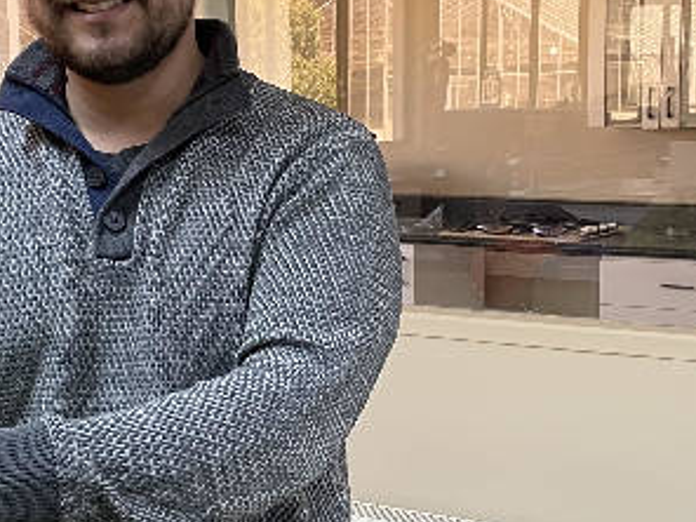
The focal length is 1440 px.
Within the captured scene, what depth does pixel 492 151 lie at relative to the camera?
187 inches

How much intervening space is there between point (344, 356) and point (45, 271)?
33cm

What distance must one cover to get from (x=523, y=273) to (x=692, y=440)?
643mm

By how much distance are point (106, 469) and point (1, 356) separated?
1.10 feet

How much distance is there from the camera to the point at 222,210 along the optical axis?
4.72ft

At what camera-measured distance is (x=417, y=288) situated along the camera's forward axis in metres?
3.29

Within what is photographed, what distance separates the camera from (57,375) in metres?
1.45

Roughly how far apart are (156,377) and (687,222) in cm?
193

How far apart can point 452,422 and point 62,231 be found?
5.67ft

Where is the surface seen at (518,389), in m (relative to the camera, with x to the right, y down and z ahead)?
(0.36, 0.27, 2.98)

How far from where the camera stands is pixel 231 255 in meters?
1.42

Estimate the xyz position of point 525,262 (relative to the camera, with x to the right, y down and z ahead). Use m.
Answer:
(0.41, 0.00, 3.31)

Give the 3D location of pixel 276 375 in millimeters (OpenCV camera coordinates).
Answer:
(-64, 103, 1294)

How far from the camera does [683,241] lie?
9.94ft

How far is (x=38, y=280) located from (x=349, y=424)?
0.35 m

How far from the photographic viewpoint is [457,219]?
372 cm

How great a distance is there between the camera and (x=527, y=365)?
296 cm

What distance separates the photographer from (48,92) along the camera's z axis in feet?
5.08
